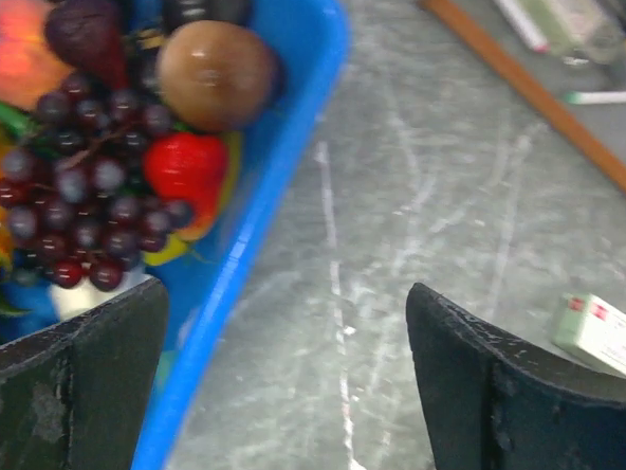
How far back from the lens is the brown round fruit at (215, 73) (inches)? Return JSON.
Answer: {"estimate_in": 11}
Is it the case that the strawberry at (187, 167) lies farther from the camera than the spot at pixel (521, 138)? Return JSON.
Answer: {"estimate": false}
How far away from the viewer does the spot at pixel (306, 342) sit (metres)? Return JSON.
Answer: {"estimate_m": 0.40}
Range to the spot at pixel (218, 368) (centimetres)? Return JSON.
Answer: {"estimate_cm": 38}
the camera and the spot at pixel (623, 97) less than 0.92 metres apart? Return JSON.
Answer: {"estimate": true}
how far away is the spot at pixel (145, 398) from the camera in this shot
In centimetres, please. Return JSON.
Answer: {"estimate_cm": 13}
